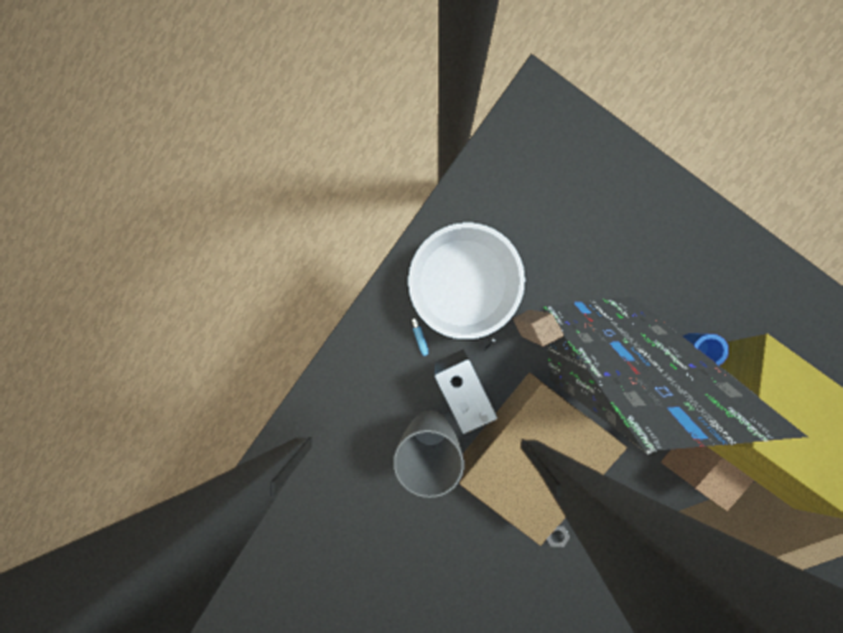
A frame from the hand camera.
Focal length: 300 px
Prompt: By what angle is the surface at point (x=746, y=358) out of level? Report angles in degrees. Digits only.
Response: 90

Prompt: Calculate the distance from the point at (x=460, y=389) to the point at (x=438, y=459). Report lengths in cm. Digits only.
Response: 10.0

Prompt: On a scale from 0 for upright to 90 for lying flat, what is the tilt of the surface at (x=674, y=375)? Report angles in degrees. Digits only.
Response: 28

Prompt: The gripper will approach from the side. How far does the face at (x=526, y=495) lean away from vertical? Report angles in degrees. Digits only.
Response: 90

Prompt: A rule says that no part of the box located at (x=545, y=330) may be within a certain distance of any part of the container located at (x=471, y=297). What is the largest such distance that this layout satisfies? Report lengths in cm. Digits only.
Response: 1.4

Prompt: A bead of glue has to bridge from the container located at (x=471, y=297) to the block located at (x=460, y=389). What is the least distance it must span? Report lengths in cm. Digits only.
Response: 2.0

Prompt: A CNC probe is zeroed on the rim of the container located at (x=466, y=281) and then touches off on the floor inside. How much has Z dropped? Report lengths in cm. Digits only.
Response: 4.3

